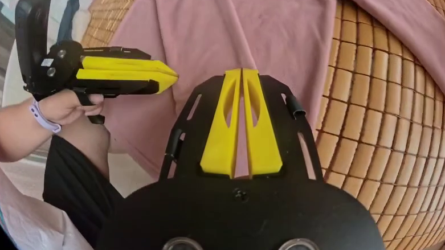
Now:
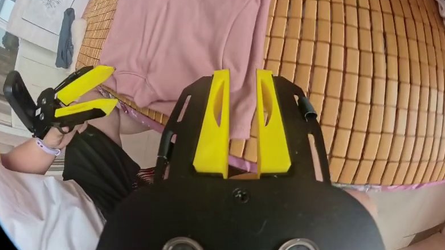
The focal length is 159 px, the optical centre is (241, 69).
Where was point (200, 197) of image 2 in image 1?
on the gripper
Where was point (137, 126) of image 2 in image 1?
[130, 145]
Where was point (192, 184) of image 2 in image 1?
on the gripper
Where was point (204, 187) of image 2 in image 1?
on the gripper
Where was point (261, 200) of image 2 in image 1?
on the gripper
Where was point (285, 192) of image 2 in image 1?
on the gripper
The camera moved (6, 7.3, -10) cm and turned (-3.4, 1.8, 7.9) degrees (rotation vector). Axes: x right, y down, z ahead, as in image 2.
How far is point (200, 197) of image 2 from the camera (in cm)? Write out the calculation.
In image 1: it moves with the camera, so can't triangulate
Depth by eye ≈ 4.4 cm
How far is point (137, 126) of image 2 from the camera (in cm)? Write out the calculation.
In image 1: (130, 145)
Lens distortion: too large to triangulate
Depth by eye ≈ 60.5 cm
